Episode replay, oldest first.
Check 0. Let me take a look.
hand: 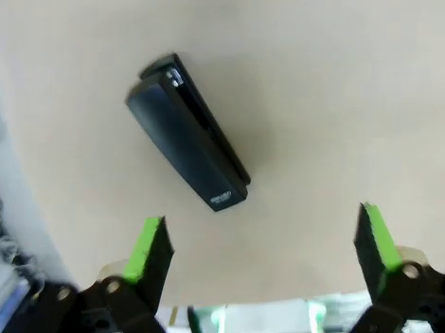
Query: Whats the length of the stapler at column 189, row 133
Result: 0.121 meters
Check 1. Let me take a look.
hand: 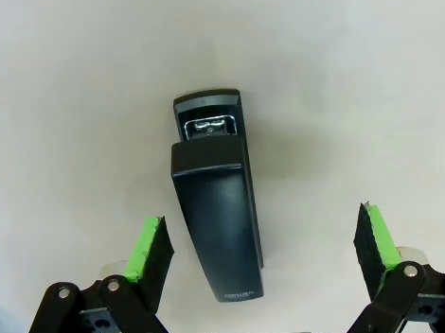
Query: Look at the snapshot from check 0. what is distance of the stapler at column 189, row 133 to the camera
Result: 0.217 meters
